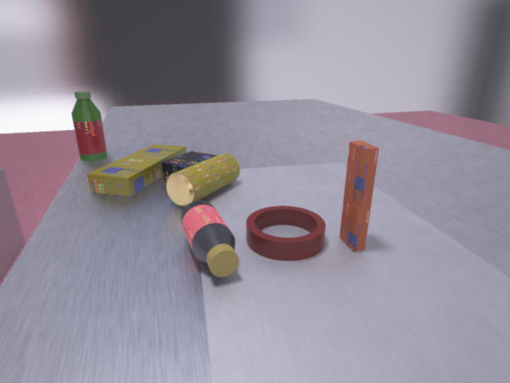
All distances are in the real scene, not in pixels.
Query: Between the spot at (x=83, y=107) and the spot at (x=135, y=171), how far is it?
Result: 9.8 inches
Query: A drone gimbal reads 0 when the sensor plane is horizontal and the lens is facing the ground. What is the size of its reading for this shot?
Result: 68 deg
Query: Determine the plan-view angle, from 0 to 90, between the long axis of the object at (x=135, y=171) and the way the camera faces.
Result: 15 deg
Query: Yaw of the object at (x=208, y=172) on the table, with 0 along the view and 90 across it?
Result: 30 deg
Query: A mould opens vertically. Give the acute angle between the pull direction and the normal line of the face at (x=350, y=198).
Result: 90 deg
